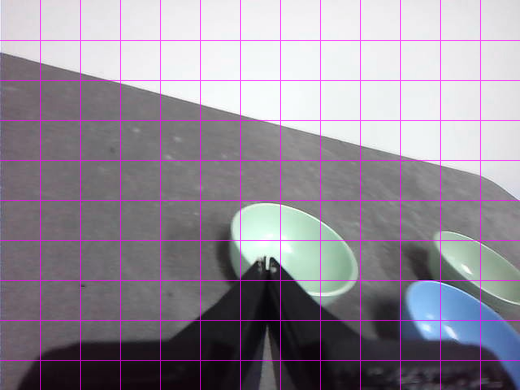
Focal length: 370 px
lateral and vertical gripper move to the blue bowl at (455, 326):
right 21.5 cm / down 21.5 cm
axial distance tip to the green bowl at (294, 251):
27.0 cm
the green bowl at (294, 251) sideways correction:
right 3.4 cm
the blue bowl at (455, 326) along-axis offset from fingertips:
22.8 cm
